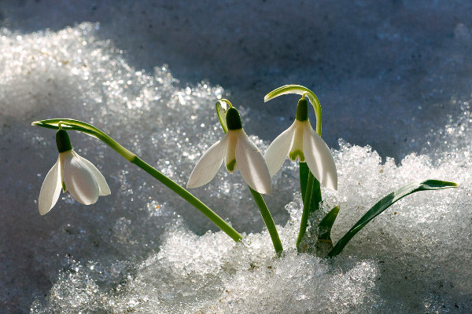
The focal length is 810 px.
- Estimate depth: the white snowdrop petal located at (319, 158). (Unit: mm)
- 247 millimetres
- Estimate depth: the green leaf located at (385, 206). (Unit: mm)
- 268 millimetres
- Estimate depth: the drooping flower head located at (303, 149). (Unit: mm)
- 250 millimetres
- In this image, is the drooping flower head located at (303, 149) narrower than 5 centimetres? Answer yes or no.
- Yes
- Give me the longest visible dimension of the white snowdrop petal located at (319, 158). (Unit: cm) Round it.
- 2 centimetres
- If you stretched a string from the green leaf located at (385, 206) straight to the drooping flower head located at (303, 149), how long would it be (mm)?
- 38 millimetres
